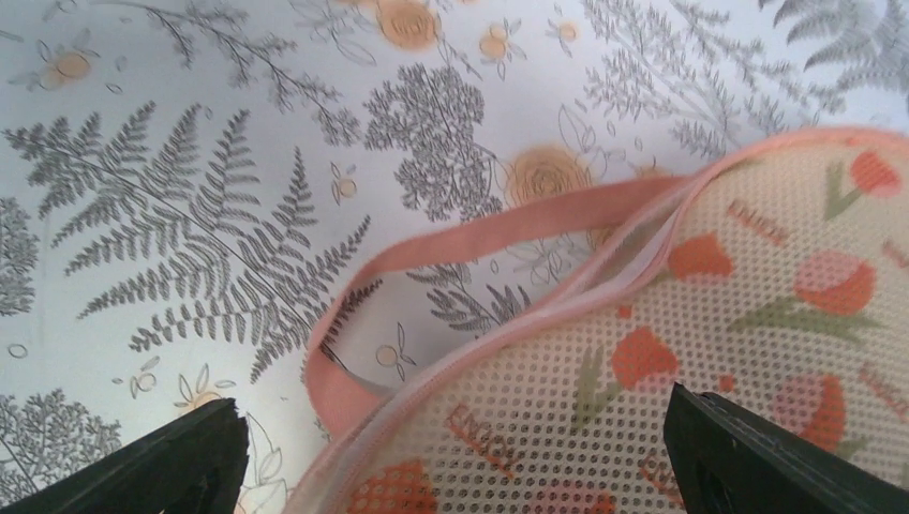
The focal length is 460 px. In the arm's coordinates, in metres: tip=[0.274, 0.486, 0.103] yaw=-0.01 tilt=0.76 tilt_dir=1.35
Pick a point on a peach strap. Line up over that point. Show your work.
Peach strap: at (595, 208)
Spot straight below the gripper: (445, 419)
Error right in the image ≈ 0.076 m
Error up in the image ≈ 0.091 m
Image right, in the arm's axes = (cos(yaw), sin(yaw)) = (cos(-0.01), sin(-0.01)) = (1.000, -0.010)
Image up, in the arm's axes = (-sin(yaw), cos(yaw)) = (0.010, 1.000)
Move = error right × image right + error up × image up = 0.076 × (1.000, -0.010) + 0.091 × (0.010, 1.000) = (0.077, 0.090) m
New position = tip + move = (0.274, 0.486) + (0.077, 0.090) = (0.351, 0.576) m
Distance to move = √(0.077² + 0.090²) = 0.118 m
Lined up before the move (within 0.02 m)? 0.118 ≥ 0.02, so no
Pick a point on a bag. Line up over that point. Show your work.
Bag: at (736, 297)
Spot straight below the gripper: (445, 419)
Error right in the image ≈ 0.095 m
Error up in the image ≈ 0.037 m
Image right, in the arm's axes = (cos(yaw), sin(yaw)) = (cos(-0.01), sin(-0.01)) = (1.000, -0.010)
Image up, in the arm's axes = (-sin(yaw), cos(yaw)) = (0.010, 1.000)
Move = error right × image right + error up × image up = 0.095 × (1.000, -0.010) + 0.037 × (0.010, 1.000) = (0.095, 0.036) m
New position = tip + move = (0.274, 0.486) + (0.095, 0.036) = (0.369, 0.522) m
Distance to move = √(0.095² + 0.036²) = 0.102 m
Lined up before the move (within 0.02 m)? 0.102 ≥ 0.02, so no
